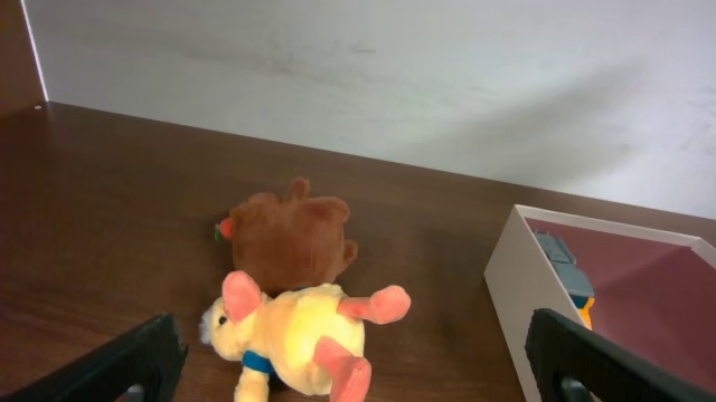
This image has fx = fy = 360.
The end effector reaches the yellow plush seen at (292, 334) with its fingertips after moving 1.6 inches left, 3.8 inches down and 3.6 inches forward.
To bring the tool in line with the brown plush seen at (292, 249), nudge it left.
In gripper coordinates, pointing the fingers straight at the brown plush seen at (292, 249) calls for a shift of 2.1 inches left and 3.5 inches down.
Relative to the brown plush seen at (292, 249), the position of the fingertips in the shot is lower.
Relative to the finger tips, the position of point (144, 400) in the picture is lower.
